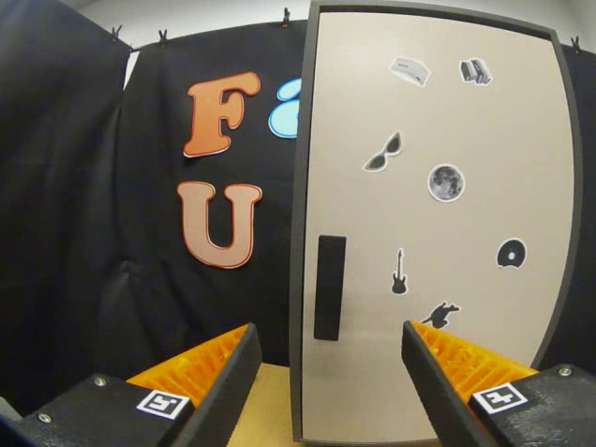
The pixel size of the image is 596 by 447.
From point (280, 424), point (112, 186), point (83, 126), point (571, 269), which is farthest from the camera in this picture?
point (112, 186)

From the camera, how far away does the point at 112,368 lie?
903mm

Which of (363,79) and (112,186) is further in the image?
(112,186)

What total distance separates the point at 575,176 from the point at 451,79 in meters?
0.224

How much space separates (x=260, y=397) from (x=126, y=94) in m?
1.325

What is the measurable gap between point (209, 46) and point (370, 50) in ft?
3.097

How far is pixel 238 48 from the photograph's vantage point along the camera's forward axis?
3.075 feet

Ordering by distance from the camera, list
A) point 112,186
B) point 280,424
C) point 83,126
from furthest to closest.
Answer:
1. point 112,186
2. point 83,126
3. point 280,424

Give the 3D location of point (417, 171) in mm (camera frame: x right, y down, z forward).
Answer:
(134, -66, 324)

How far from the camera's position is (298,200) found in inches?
14.21

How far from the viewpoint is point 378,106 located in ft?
1.071

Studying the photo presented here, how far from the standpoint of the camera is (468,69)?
0.294 meters

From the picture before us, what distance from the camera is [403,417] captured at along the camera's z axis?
368 mm

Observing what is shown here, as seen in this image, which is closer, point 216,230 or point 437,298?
point 437,298

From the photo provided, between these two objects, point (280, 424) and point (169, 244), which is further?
point (169, 244)

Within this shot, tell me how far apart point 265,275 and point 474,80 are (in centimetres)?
82.0

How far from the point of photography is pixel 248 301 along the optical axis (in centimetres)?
97.3

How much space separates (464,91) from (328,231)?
259 mm

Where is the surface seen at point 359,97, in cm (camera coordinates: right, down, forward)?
(7.0, -17.1, 33.1)

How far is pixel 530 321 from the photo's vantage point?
1.005ft

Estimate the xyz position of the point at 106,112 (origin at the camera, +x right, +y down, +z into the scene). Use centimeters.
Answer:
(-75.6, -46.0, 94.4)

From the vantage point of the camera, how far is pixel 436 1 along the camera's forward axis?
837 millimetres

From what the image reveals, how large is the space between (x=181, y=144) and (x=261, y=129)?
0.311m
